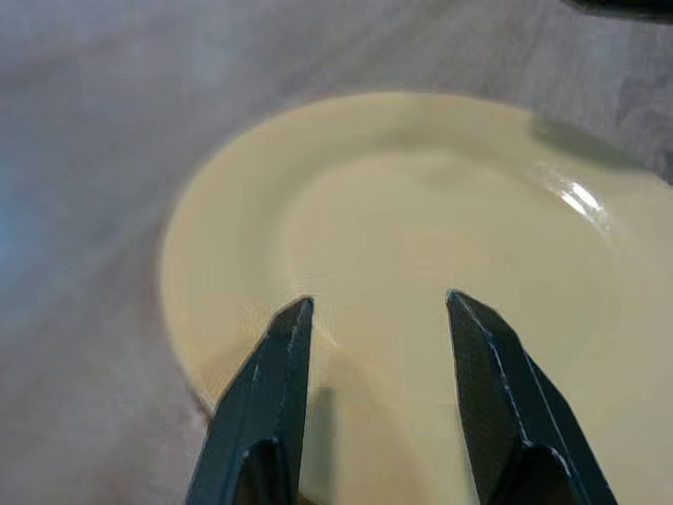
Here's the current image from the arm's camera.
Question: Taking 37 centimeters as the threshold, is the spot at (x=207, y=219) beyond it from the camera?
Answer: No.

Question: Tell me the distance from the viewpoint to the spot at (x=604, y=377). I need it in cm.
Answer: 13.4 centimeters from the camera.

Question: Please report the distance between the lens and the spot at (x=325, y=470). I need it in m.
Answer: Roughly 0.104 meters.

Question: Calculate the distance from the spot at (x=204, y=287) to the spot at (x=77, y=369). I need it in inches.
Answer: Somewhere around 1.8 inches.

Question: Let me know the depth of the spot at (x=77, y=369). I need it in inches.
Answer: It's about 5.3 inches away.

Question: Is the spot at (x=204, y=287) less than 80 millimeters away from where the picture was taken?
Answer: No.

